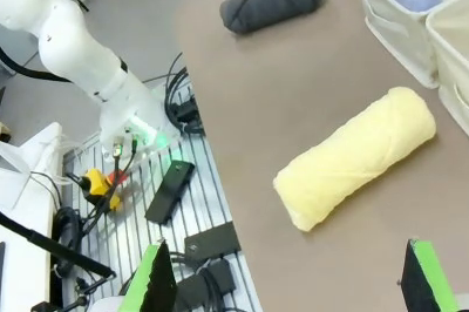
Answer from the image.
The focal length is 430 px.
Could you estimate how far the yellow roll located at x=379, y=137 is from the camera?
The distance from the camera to the yellow roll located at x=379, y=137 is 51.6 centimetres.
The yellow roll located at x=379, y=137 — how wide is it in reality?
From the image, the width of the yellow roll located at x=379, y=137 is estimated at 7.7 centimetres.
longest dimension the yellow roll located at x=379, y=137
Tip to tip, the yellow roll located at x=379, y=137 measures about 21.7 centimetres.
